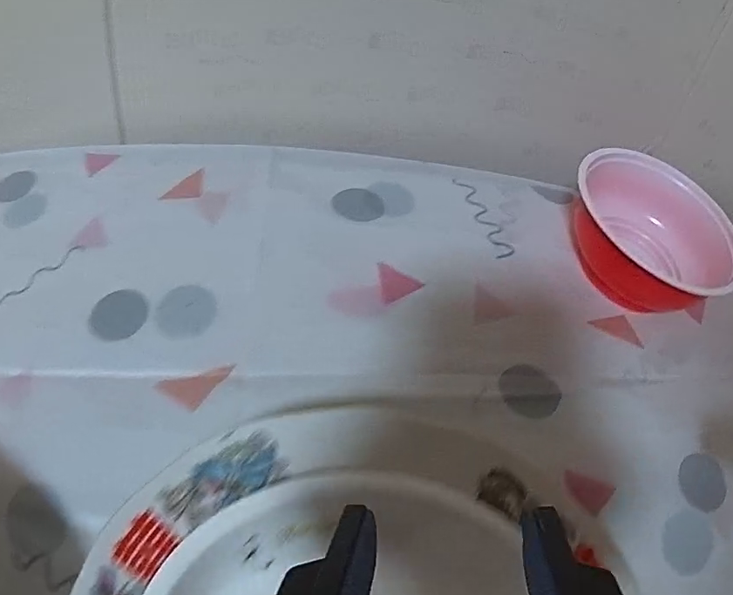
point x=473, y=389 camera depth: 0.239 m
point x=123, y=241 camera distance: 0.273 m
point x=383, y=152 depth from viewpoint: 0.373 m
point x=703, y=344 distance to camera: 0.280 m
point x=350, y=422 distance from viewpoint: 0.183 m
